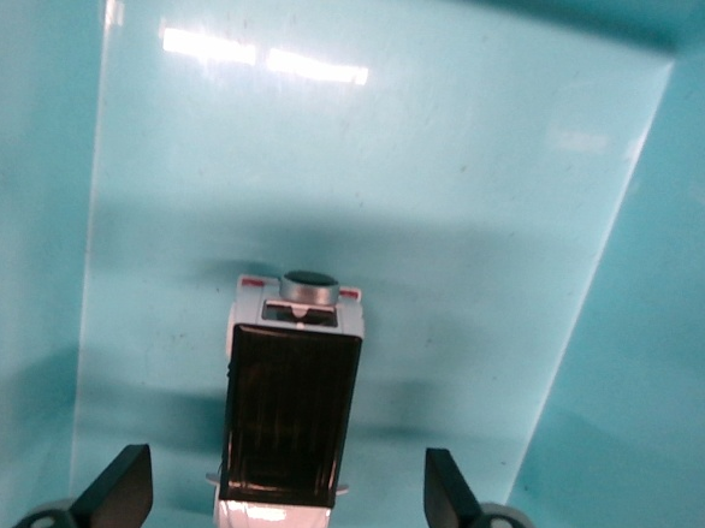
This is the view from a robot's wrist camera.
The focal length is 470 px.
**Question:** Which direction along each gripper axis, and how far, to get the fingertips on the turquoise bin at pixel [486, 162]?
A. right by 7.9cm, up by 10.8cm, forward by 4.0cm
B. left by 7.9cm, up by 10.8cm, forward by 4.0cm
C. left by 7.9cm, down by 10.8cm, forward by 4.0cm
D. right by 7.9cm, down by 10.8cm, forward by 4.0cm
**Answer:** A.

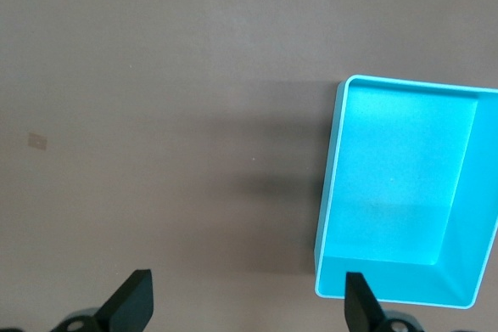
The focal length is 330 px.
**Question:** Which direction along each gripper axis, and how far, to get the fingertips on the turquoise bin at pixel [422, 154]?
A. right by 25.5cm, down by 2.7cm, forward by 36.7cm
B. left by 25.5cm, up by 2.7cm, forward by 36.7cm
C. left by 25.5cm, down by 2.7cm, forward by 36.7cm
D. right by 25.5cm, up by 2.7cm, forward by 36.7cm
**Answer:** D.

